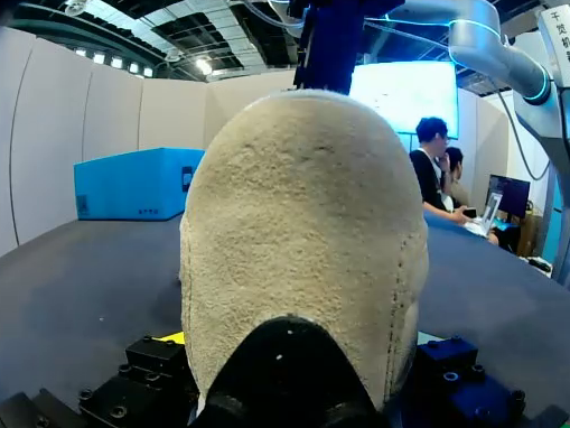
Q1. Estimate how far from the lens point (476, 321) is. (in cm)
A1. roughly 13.2 cm

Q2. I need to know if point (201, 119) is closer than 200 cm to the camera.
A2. no

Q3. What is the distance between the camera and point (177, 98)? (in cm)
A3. roughly 231.6 cm

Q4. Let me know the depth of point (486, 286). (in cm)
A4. roughly 18.3 cm

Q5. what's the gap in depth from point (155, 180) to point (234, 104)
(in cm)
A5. roughly 206.0 cm

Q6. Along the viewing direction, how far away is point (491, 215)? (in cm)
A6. roughly 98.7 cm

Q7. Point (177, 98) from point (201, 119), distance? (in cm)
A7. roughly 41.1 cm

